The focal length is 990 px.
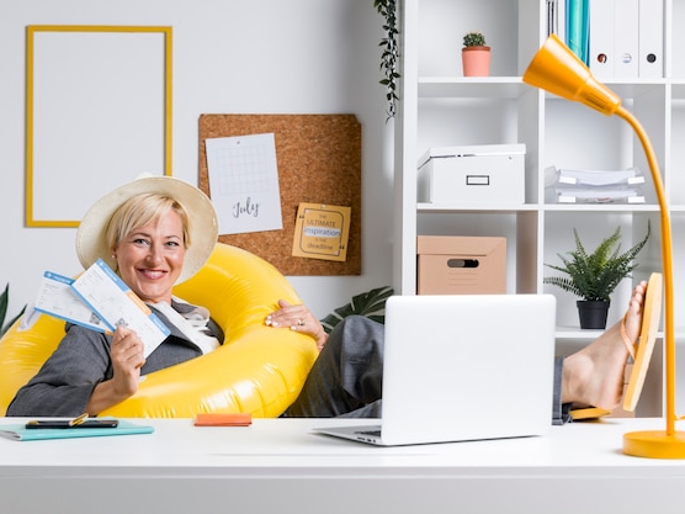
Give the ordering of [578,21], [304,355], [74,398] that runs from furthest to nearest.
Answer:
[578,21] → [304,355] → [74,398]

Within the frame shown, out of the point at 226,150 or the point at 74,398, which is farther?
the point at 226,150

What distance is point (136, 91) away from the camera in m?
3.47

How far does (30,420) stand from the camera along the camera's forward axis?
1598 mm

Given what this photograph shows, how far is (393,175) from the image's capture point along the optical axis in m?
3.49

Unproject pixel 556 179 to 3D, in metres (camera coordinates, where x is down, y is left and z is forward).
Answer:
(-0.25, -0.69, 3.21)

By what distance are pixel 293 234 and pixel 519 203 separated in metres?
0.81

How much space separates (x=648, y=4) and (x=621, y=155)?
562 millimetres

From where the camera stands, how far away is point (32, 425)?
1500mm

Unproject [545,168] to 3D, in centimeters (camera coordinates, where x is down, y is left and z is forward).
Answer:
(-30, -69, 339)

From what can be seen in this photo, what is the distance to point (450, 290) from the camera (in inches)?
125

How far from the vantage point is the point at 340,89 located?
3496 mm

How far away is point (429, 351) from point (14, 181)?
2450 millimetres

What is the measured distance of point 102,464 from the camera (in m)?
1.25

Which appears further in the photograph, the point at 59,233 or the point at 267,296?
the point at 59,233

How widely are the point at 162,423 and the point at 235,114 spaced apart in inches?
79.3

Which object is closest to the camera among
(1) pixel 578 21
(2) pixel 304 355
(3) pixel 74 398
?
(3) pixel 74 398

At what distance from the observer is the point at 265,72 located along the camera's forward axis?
349 centimetres

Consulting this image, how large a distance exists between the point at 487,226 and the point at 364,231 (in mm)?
435

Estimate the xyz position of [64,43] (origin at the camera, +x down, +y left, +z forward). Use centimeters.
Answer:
(-75, 98, 346)

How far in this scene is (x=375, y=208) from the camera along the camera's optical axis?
3.51 m

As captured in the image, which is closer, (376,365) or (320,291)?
(376,365)

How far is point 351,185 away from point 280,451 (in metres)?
2.20
